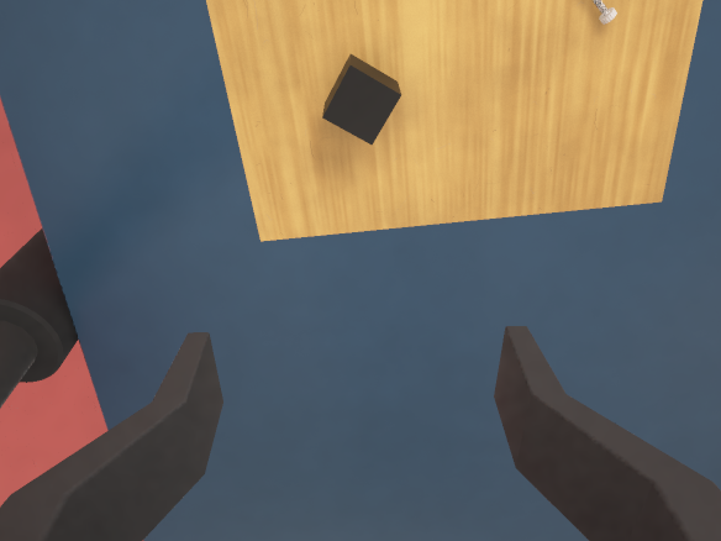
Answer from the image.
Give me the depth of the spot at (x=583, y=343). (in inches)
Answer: 19.2 inches
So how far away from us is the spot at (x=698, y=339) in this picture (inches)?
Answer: 19.1 inches
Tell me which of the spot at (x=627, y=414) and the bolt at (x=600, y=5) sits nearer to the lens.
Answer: the bolt at (x=600, y=5)
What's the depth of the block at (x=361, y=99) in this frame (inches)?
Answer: 13.4 inches
